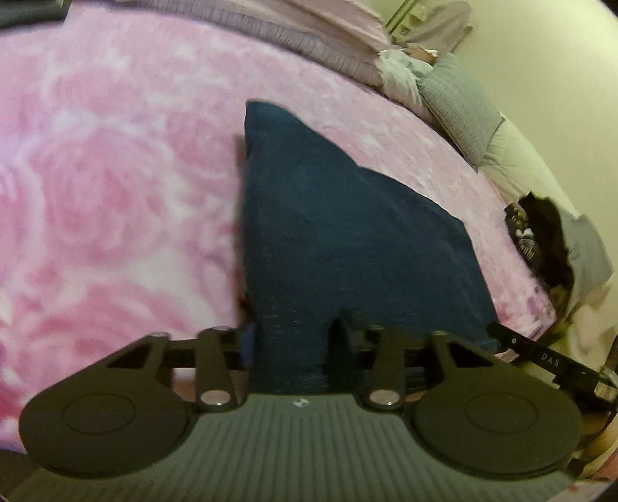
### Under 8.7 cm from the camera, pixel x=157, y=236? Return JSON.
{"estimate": false}

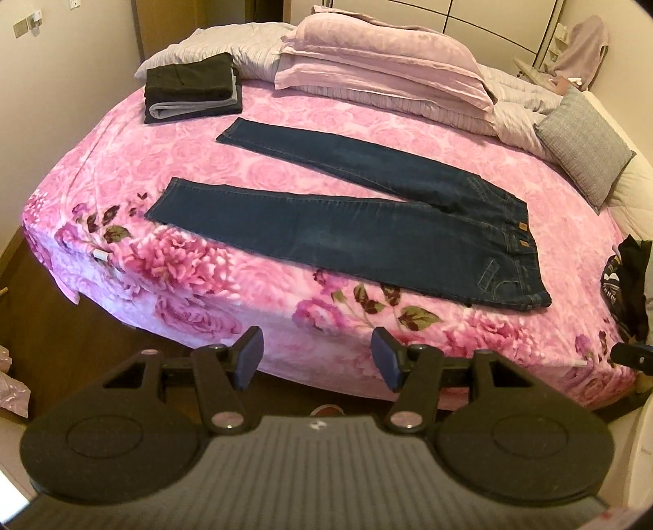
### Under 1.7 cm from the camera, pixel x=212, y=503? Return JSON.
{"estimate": false}

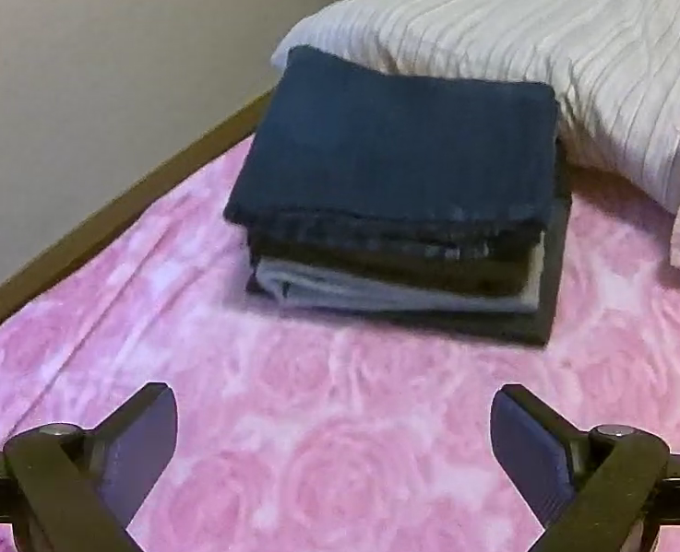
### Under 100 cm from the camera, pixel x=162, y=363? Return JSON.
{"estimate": true}

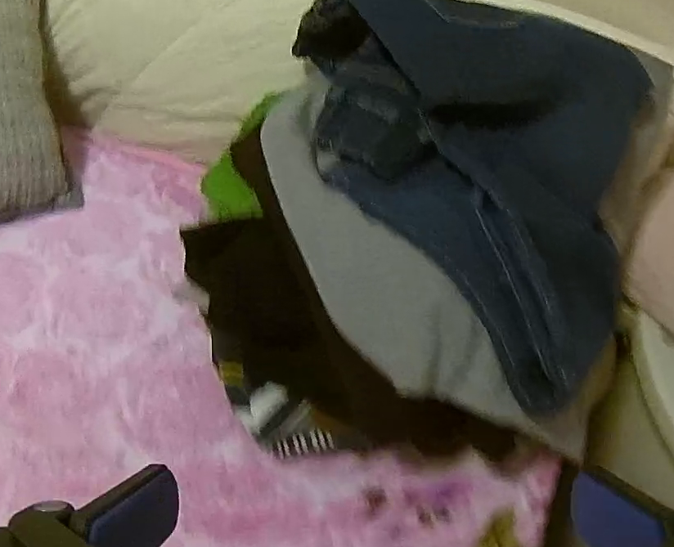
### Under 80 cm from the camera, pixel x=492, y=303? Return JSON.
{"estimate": true}

